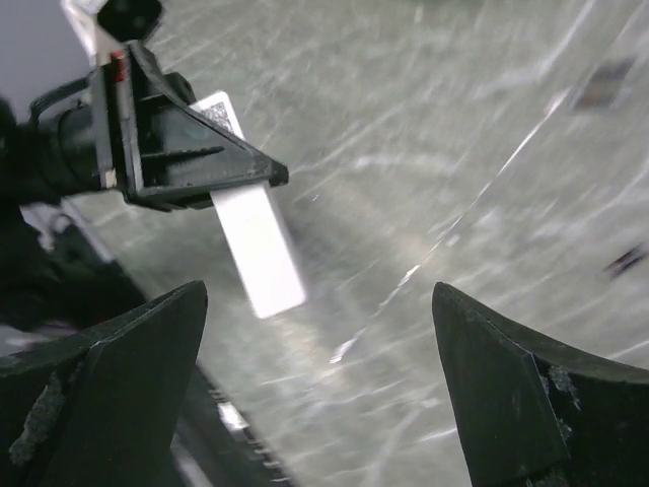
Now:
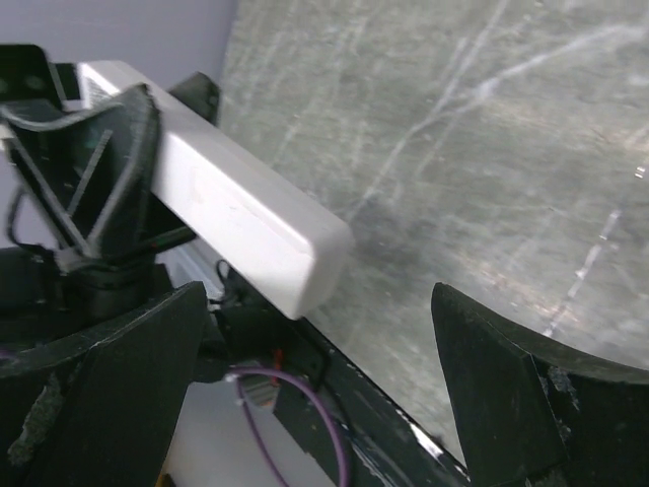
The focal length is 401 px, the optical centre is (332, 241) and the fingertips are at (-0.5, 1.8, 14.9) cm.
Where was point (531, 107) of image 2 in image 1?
[383, 189]
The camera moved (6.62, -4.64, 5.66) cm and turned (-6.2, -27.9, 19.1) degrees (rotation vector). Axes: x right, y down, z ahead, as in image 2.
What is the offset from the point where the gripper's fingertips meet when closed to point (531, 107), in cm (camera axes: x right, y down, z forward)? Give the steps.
Same point in image 1: (383, 189)
Lens distortion: small
With the camera's turn undone = (383, 189) rotated by (6.2, 27.9, -19.1) degrees = (579, 74)
Parallax in x = 579 - 531 = 48 px
Pixels from centre = 579 - 332 = 247 px
Depth = (focal length × move right - pixels from centre × move ahead) / parallax = (401 × 6.62 - 247 × 5.66) / 48 = (2654.62 - 1398.02) / 48 = 1256.6 / 48 = 26.2 cm
Right of the camera ≈ 13.2 cm
Down from the camera ≈ -8.9 cm
Offset = (right, down, depth) - fingertips = (13.2, -8.9, 26.2) - (-0.5, 1.8, 14.9) = (13.7, -10.7, 11.3) cm
Would closing now pinch that exact spot? no
